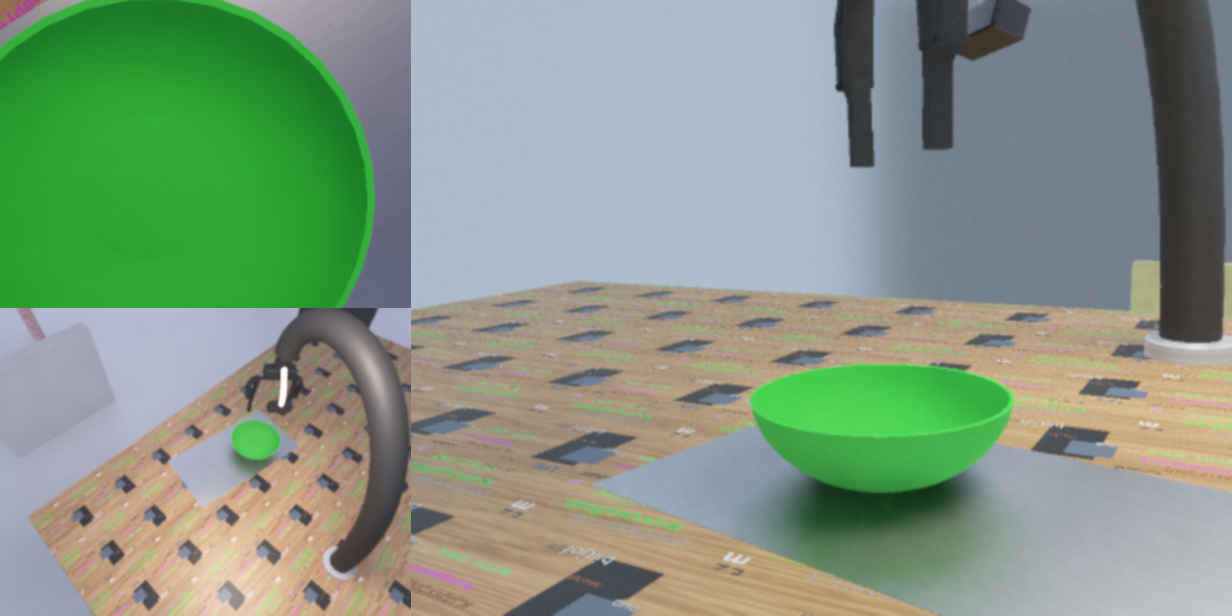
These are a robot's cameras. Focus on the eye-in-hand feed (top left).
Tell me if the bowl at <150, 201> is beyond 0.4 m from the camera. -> No.
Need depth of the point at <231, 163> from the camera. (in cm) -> 29.3 cm.
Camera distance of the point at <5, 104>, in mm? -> 248 mm.
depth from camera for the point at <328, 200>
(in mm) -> 275 mm.
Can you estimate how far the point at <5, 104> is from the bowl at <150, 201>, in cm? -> 8.2 cm.
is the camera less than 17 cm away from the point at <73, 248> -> No.
